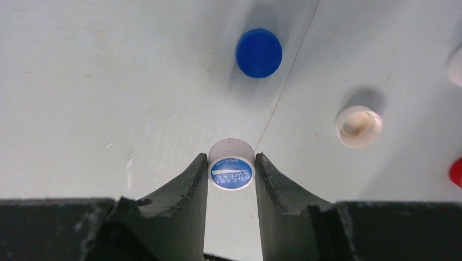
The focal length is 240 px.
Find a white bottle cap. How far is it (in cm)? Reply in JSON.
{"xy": [231, 155], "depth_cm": 13.2}
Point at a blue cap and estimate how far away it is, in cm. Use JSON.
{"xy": [259, 49], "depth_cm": 14.6}
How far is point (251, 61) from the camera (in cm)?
15.0
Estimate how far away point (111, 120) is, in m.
0.184
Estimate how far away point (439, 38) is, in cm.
15.0
